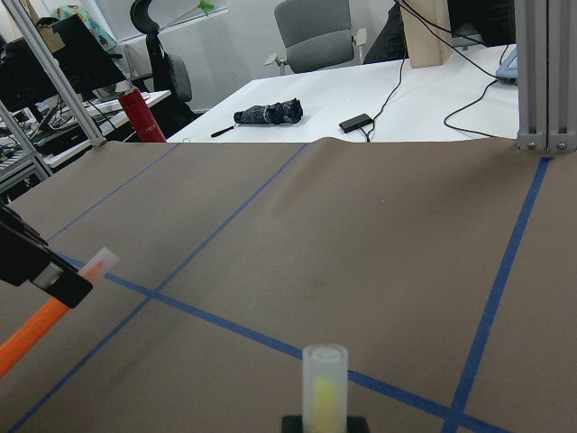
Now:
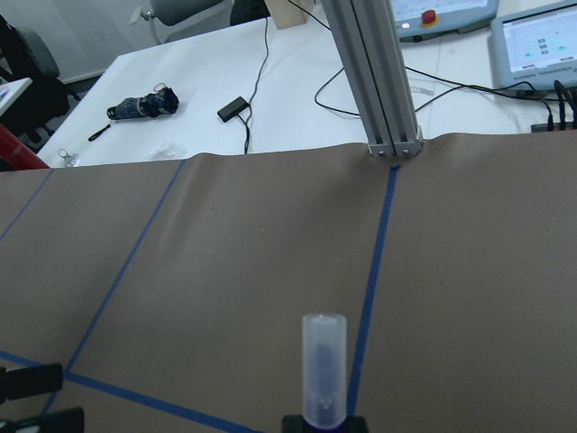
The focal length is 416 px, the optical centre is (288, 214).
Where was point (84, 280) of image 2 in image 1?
[190, 222]
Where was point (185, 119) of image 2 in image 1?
[306, 128]
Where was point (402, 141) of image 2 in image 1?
[560, 132]
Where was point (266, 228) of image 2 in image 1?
[388, 198]
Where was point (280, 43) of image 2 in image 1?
[413, 78]
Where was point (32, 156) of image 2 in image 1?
[161, 136]
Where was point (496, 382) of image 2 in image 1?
out of view
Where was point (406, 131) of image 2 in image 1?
[568, 124]
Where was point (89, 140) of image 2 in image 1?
[212, 136]
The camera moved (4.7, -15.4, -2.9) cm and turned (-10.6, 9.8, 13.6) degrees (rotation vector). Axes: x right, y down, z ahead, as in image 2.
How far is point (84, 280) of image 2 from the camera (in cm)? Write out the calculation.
Same point in image 1: (190, 222)
Lens distortion: small
Without the rotation = (190, 222) rotated by (10.6, -9.8, -13.6) degrees = (106, 177)
Parallax in y = 177 − 280 = -103 px
Pixels from centre = 177 − 214 = -37 px
Depth = (focal length × move down − pixels from centre × move ahead) / parallax = (416 × (-15.4) − (-37) × (-2.9)) / (-103) = (-6406.4 − 107.3) / (-103) = -6513.7 / (-103) = 63.2 cm
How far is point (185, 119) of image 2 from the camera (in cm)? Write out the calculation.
Same point in image 1: (306, 128)
Lens distortion: small
Without the rotation = (306, 128) rotated by (10.6, -9.8, -13.6) degrees = (202, 49)
Parallax in y = 49 − 119 = -70 px
Pixels from centre = 49 − 214 = -165 px
Depth = (focal length × move down − pixels from centre × move ahead) / parallax = (416 × (-15.4) − (-165) × (-2.9)) / (-70) = (-6406.4 − 478.5) / (-70) = -6884.9 / (-70) = 98.4 cm
